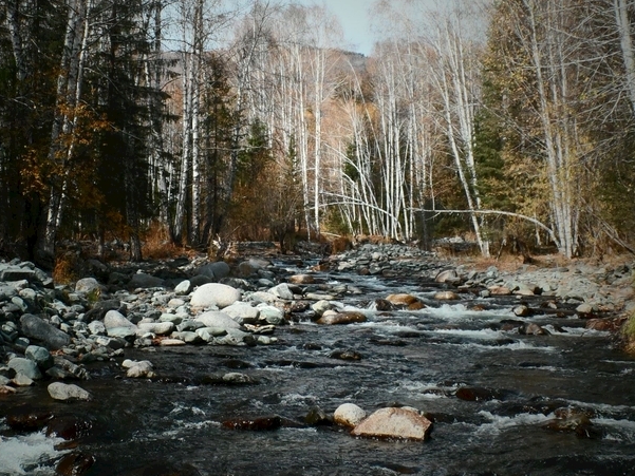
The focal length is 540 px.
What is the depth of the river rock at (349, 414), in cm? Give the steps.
Edge pixels: (338, 425), (358, 405)
Real size ≈ 24.1 cm
Size in the image = sqrt((358 - 338)^2 + (425 - 405)^2) = 28 px
Distance from the camera = focal length * real size / size in the image = 540 * 24.1 / 28 = 464.8 cm
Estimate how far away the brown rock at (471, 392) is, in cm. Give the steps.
Edge pixels: (454, 392), (493, 396)
Real size ≈ 38.2 cm
Size in the image = sqrt((493 - 454)^2 + (396 - 392)^2) = 39 px
Distance from the camera = focal length * real size / size in the image = 540 * 38.2 / 39 = 528.9 cm
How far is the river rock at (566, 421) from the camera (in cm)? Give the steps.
Edge pixels: (546, 424), (590, 433)
Real size ≈ 37.1 cm
Size in the image = sqrt((590 - 546)^2 + (433 - 424)^2) = 45 px
Distance from the camera = focal length * real size / size in the image = 540 * 37.1 / 45 = 445.2 cm
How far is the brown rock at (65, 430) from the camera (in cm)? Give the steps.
Edge pixels: (45, 429), (91, 428)
Real size ≈ 36.8 cm
Size in the image = sqrt((91 - 45)^2 + (429 - 428)^2) = 46 px
Distance from the camera = focal length * real size / size in the image = 540 * 36.8 / 46 = 432.0 cm
